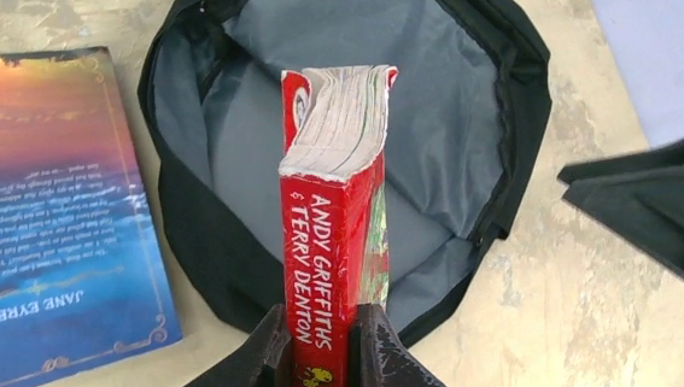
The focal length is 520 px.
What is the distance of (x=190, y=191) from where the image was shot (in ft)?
1.059

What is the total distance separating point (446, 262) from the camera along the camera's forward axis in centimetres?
47.2

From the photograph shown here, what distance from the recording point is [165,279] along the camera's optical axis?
34.7 cm

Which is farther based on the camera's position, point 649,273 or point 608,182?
point 649,273

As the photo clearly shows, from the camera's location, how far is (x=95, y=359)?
0.319 meters

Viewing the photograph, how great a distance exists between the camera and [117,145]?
0.358 m

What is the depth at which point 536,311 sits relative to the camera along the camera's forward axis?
535 mm

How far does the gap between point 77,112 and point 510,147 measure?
0.354 m

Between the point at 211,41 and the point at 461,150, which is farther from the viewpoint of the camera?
the point at 461,150

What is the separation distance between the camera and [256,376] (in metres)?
0.089

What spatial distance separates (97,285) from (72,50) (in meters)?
0.160

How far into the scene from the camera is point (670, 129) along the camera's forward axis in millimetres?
686

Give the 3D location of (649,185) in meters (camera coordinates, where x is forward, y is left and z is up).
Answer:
(0.270, -0.164, 0.004)

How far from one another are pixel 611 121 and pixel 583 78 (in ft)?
0.223

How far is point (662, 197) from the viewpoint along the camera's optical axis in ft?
0.879

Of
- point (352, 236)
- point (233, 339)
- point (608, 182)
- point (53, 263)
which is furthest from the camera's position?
point (233, 339)

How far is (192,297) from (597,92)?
0.583 metres

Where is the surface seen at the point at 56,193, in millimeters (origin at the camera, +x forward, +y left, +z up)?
(335, 182, -1)

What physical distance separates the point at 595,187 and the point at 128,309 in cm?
29.3

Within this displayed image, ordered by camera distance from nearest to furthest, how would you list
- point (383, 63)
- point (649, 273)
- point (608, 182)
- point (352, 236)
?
point (352, 236) → point (608, 182) → point (383, 63) → point (649, 273)

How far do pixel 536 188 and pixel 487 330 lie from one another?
181 mm

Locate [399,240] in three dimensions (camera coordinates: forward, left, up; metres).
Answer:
(0.462, -0.052, -0.043)
